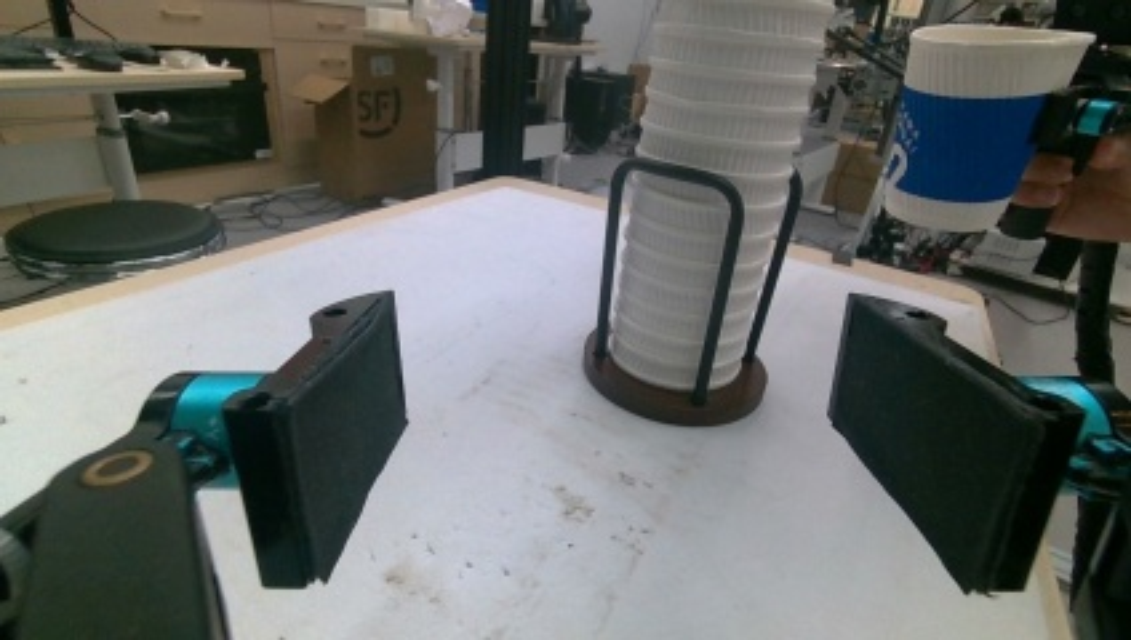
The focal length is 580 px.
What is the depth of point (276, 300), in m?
0.387
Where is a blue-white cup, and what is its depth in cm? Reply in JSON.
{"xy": [982, 70], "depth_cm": 25.9}
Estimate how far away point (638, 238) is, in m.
0.296
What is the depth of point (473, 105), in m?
2.461
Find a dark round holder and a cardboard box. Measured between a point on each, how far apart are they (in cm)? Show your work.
Dark round holder: pixel (708, 406), depth ≈ 30.1 cm
Cardboard box: pixel (374, 108), depth ≈ 241.5 cm
Difference in the image plane ≈ 127.6 cm
Depth difference = 241.5 − 30.1 = 211.4 cm
Straight-line distance = √(difference in the image plane² + depth difference²) = √(127.6² + 211.4²) = 246.9 cm
